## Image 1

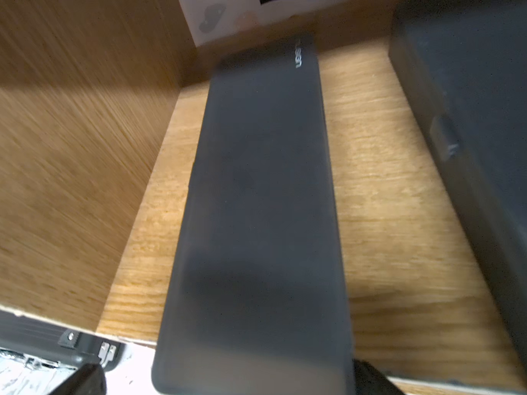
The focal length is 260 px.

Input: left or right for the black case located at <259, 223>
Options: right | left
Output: right
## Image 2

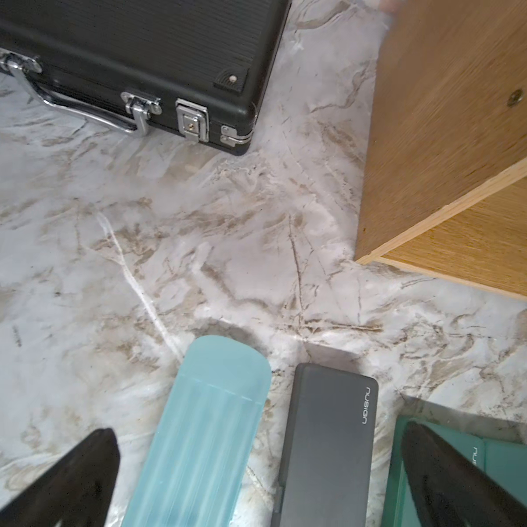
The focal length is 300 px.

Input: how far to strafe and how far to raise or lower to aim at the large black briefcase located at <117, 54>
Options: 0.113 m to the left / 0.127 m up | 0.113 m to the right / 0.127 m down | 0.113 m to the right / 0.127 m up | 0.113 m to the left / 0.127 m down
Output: 0.113 m to the left / 0.127 m up
